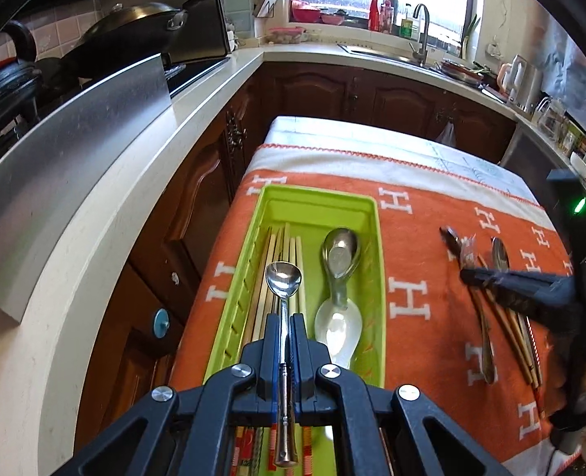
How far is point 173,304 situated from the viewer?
299mm

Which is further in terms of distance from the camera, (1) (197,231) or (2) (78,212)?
(1) (197,231)

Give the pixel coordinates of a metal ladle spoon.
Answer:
(340, 250)

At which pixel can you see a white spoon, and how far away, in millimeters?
(337, 329), 197 millimeters

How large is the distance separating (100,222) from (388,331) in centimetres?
25.9

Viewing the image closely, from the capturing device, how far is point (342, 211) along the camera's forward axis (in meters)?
0.26

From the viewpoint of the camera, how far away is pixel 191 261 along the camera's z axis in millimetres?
366

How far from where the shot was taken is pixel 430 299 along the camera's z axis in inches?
8.94

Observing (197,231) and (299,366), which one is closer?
(299,366)

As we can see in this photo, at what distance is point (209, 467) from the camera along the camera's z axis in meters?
0.04

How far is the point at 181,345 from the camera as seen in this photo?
189 millimetres

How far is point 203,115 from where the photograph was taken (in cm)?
30.5

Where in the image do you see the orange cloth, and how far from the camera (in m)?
(416, 234), 0.284 m

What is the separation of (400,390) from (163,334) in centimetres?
28.7

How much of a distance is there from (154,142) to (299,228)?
0.19m

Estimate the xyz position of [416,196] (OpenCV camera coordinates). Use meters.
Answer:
(0.179, -0.062, 0.332)

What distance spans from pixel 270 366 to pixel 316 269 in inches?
6.57

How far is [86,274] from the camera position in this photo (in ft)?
0.42

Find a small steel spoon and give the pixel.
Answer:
[282, 282]

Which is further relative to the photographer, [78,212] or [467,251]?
[467,251]

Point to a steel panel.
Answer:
[54, 165]

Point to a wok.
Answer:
[128,33]

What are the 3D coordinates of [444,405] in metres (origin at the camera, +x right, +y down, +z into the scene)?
(0.138, 0.143, 0.156)
